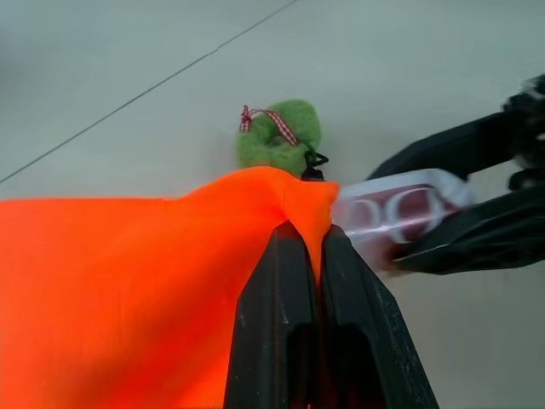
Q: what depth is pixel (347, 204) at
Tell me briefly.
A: About 11.4 cm.
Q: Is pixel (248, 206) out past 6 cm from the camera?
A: yes
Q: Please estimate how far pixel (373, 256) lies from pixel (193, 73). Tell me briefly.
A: Approximately 27.2 cm.
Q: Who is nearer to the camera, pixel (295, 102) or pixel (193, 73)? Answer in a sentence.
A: Pixel (295, 102) is closer to the camera.
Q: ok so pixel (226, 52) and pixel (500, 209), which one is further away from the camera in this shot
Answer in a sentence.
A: Pixel (226, 52) is the more distant one.
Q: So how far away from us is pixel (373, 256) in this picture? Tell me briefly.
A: Somewhere near 11.7 cm.
